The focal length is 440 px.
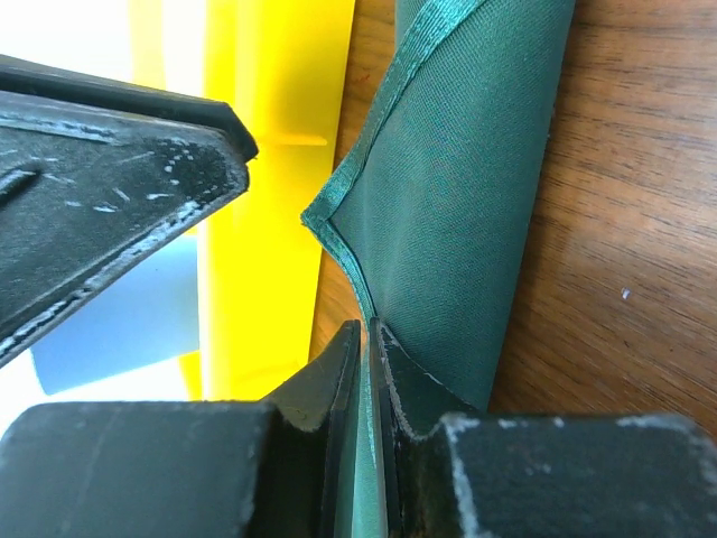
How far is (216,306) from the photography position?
19.1cm

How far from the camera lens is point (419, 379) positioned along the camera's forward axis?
9.3cm

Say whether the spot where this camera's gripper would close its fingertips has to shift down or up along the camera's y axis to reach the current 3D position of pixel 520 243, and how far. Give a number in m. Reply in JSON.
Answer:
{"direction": "up", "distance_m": 0.026}

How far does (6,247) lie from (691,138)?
0.130 meters

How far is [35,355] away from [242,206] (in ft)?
0.436

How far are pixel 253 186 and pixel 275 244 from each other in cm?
3.1

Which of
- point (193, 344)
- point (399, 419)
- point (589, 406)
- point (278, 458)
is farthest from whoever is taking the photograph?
point (193, 344)

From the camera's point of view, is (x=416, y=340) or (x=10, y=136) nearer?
(x=10, y=136)

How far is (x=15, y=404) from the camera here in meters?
0.546

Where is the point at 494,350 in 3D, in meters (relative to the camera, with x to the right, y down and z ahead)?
(0.034, 0.020, 0.117)

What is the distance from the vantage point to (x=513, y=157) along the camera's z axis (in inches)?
3.79

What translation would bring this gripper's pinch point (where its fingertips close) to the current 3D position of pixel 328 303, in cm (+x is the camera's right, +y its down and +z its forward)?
(-1.8, -0.4, 7.6)

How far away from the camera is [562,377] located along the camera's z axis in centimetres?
11.4

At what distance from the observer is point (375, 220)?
13.0 centimetres

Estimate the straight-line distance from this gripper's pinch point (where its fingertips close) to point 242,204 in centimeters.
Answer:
7.2

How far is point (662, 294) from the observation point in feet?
0.298

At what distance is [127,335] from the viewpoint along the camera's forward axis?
0.767 ft

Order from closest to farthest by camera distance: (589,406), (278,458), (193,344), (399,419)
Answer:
1. (278,458)
2. (399,419)
3. (589,406)
4. (193,344)

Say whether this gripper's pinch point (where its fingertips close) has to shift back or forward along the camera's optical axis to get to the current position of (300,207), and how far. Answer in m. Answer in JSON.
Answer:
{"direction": "forward", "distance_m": 0.047}

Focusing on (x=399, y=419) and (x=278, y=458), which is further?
(x=399, y=419)

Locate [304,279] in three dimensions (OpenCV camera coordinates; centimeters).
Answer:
(-3.1, 0.2, 21.9)

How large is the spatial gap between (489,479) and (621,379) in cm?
8.6

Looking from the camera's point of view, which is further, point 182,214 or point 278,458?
point 182,214

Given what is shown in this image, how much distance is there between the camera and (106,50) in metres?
0.426

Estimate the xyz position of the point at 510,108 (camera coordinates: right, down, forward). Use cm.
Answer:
(3.0, -3.5, 9.1)

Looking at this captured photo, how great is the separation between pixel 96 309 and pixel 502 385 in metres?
0.197
